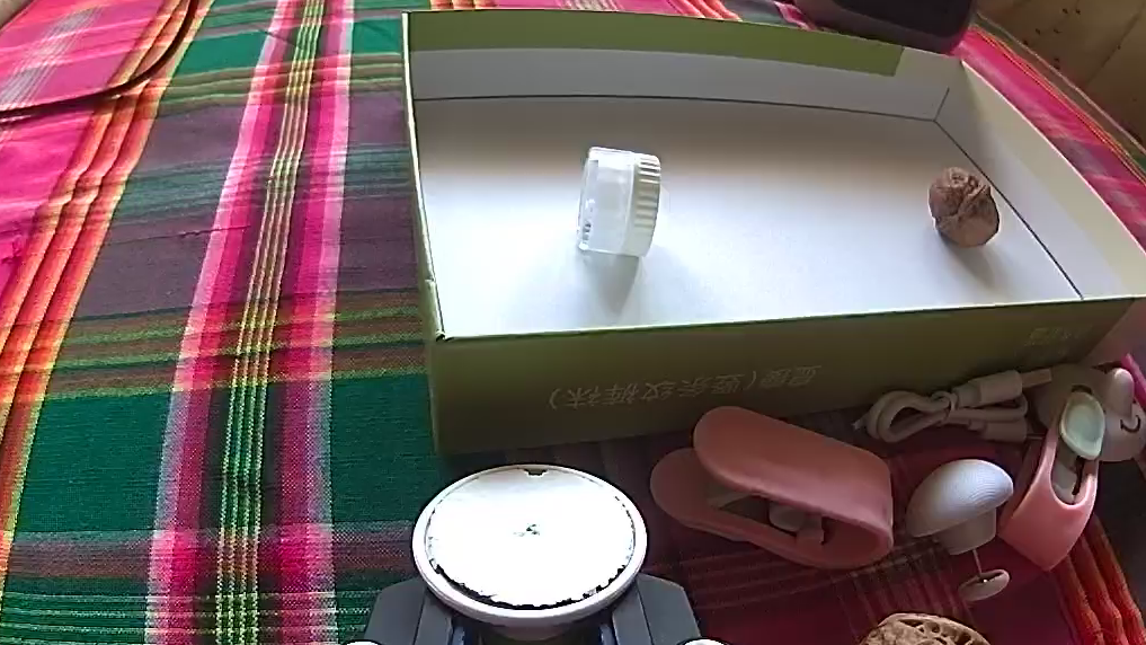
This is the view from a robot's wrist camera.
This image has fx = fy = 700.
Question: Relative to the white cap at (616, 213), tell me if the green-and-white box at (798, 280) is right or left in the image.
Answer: right

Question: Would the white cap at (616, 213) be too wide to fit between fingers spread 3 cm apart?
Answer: no

